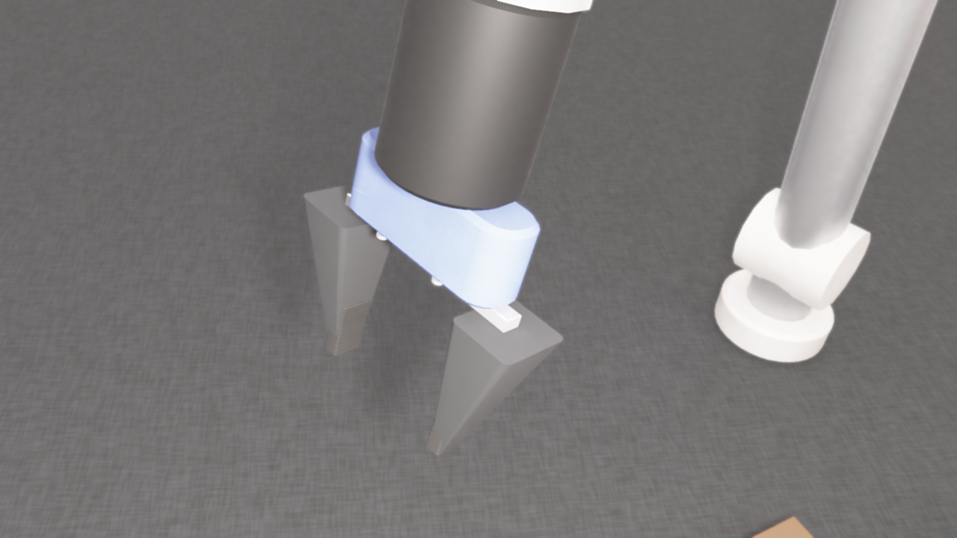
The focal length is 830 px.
Please identify which of the spot at pixel <340, 23> and the spot at pixel <757, 237> is nearest the camera. Return JSON.
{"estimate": "spot at pixel <757, 237>"}

Please identify which of the spot at pixel <819, 33> and the spot at pixel <824, 123> is nearest the camera. Return JSON.
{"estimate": "spot at pixel <824, 123>"}

Please identify which of the spot at pixel <913, 214> and the spot at pixel <765, 253> is nearest the camera. Return JSON.
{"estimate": "spot at pixel <765, 253>"}

Depth of the spot at pixel <1, 299> from the viewer (mm)? Return JSON.
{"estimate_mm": 778}

The spot at pixel <340, 23> from the spot at pixel <1, 299>, distance (mm)? Return JSON.
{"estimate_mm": 717}

